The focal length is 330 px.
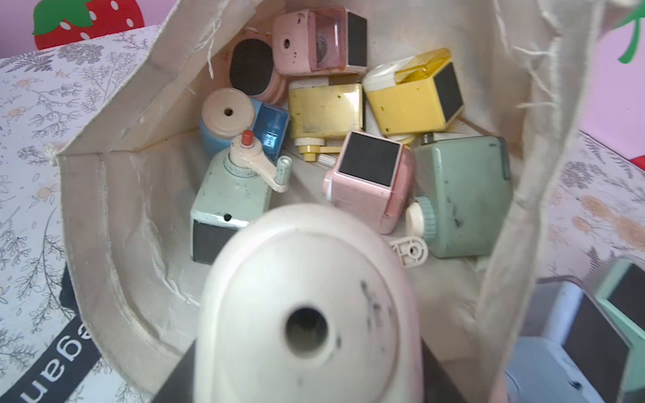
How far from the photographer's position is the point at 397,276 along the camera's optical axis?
0.259 ft

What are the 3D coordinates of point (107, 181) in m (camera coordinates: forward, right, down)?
(0.192, -0.128, -0.012)

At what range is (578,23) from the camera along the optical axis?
0.391 ft

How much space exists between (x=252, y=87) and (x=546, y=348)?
285 mm

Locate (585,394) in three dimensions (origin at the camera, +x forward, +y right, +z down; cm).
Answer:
(20.6, 14.5, 9.8)

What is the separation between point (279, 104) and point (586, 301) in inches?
11.17

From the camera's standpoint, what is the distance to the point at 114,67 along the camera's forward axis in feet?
1.44

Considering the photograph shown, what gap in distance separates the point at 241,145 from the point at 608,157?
0.48 metres

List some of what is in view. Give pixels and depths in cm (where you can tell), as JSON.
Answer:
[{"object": "dark square window", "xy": [371, 173]}, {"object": "cream rounded plastic sharpener", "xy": [307, 331]}, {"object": "crank", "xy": [261, 163], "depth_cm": 25.8}]

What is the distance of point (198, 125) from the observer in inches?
11.38

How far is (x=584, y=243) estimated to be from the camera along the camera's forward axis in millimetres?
369

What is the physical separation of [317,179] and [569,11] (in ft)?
0.80

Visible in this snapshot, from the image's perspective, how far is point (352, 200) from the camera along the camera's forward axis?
0.29 m

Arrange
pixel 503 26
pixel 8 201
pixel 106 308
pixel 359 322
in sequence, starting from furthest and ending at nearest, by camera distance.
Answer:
pixel 8 201
pixel 106 308
pixel 503 26
pixel 359 322

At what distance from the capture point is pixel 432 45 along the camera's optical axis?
282mm

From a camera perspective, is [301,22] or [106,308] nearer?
[106,308]

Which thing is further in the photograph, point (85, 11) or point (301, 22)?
point (85, 11)

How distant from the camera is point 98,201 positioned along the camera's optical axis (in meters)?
0.19
